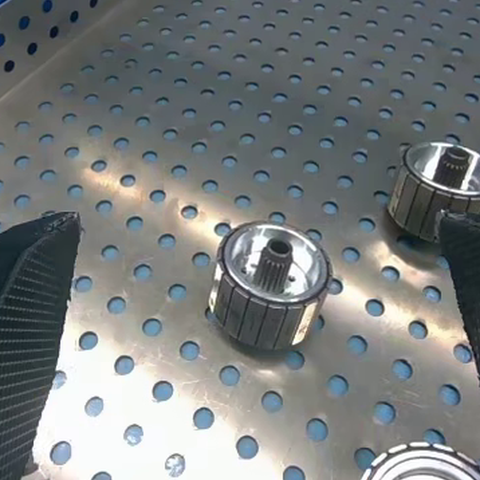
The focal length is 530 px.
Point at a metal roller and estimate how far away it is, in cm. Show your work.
Pixel: (272, 272)
Edge pixels: (259, 346), (280, 226)
Span in the image = sqrt((280 - 259)**2 + (346 - 226)**2) = 122 px
Real span ~ 4.1 cm
Depth = focal length * real span / span in the image = 530 * 4.1 / 122 = 17.8 cm
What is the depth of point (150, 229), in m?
0.220
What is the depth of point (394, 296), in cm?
20.1
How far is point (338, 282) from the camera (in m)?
0.206
